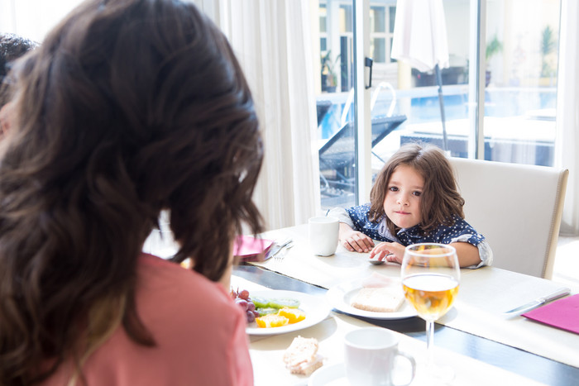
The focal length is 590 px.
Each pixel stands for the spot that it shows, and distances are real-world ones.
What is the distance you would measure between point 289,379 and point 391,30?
3.25m

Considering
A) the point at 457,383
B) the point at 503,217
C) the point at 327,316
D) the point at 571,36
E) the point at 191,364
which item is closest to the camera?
the point at 191,364

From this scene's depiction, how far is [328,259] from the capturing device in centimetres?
154

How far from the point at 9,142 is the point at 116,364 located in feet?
0.78

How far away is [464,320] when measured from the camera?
3.59 feet

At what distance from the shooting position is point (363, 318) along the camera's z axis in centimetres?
113

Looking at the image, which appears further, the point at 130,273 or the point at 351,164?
the point at 351,164

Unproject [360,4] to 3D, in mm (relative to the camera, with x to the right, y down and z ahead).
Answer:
(412, -1098, 3439)

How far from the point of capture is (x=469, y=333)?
1.04 meters

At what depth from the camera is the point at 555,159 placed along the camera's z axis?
463 cm

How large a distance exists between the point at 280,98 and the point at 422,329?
80.8 inches

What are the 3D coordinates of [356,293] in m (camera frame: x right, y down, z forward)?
(0.14, 0.21, 1.24)

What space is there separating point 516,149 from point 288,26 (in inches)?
106

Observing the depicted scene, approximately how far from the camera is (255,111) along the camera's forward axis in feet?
2.01

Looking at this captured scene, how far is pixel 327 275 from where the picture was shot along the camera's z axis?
1405mm

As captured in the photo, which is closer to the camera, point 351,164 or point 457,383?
point 457,383

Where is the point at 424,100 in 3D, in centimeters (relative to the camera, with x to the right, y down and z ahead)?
(96, -66, 421)

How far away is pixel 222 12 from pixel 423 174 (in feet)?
4.69

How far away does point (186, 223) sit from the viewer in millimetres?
588

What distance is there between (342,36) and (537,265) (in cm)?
221

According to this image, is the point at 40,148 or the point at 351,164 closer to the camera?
the point at 40,148

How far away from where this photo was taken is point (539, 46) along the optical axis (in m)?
4.70

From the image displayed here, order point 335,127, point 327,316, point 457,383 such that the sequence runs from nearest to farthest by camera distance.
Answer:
point 457,383 < point 327,316 < point 335,127
